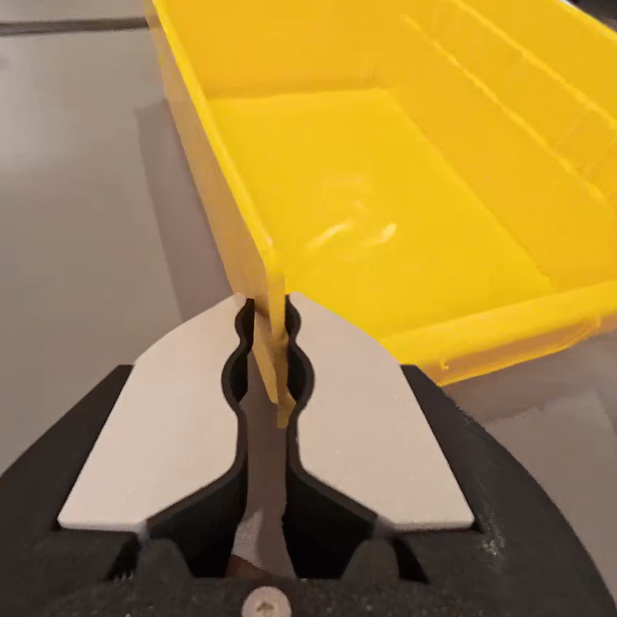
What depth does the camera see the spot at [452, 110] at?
30.7 cm.

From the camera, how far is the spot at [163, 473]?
6.7 cm.

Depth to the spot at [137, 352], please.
18.6 cm.

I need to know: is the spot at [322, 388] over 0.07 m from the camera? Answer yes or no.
Yes.

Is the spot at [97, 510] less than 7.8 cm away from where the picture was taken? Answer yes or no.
Yes.

